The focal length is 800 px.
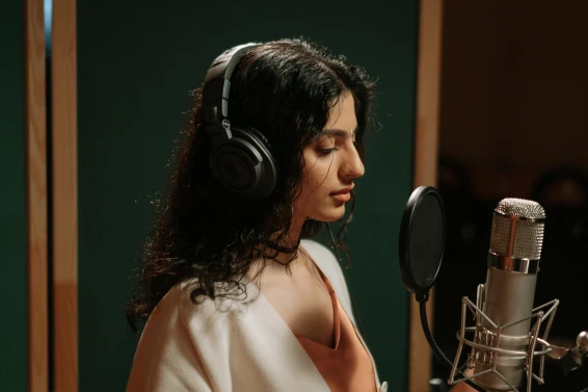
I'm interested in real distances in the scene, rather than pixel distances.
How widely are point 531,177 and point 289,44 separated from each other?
2322 mm

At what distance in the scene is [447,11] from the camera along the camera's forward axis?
3.27 metres

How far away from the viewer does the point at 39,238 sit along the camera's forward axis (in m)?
1.69

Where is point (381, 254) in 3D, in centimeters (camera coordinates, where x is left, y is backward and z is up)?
(-21, -187, -14)

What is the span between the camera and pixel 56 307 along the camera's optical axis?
1724mm

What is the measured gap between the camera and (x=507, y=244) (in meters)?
0.95

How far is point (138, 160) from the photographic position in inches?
68.0

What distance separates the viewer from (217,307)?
1.09 metres

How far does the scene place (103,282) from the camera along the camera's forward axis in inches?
69.2

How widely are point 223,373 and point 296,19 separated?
0.92m

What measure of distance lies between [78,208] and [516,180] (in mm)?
2066

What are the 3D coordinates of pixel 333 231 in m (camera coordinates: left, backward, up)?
(-0.09, -1.88, -0.08)

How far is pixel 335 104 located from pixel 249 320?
330mm

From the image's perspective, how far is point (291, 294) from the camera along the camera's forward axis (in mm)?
1191

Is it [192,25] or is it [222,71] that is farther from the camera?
[192,25]

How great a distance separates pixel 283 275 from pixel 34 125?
2.39 ft

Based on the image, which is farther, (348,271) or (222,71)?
(348,271)

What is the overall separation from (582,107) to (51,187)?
2.32 metres

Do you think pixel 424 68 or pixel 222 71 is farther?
pixel 424 68

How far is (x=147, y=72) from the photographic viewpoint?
5.56ft

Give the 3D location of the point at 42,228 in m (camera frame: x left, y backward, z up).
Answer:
(0.53, -1.69, -0.07)
